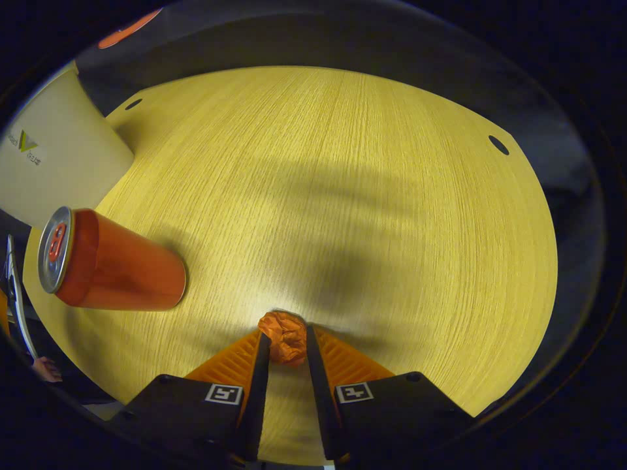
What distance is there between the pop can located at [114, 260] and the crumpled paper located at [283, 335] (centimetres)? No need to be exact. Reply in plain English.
A string stretched from the pop can located at [114, 260] to the crumpled paper located at [283, 335] would measure 11 centimetres.
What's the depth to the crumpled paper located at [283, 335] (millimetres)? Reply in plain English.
From the viewpoint of this photo, the crumpled paper located at [283, 335] is 122 millimetres away.
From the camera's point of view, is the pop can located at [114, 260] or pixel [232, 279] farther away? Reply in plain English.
Of pixel [232, 279] and the pop can located at [114, 260], the one with the larger depth is pixel [232, 279].
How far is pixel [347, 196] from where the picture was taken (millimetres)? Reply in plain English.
In camera coordinates, pixel [347, 196] has a depth of 182 millimetres.
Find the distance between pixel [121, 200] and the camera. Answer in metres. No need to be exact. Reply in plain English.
In camera coordinates, pixel [121, 200] has a depth of 0.18 metres.
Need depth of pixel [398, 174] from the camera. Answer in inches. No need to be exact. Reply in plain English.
Relative to the camera, pixel [398, 174] sits at a depth of 8 inches.
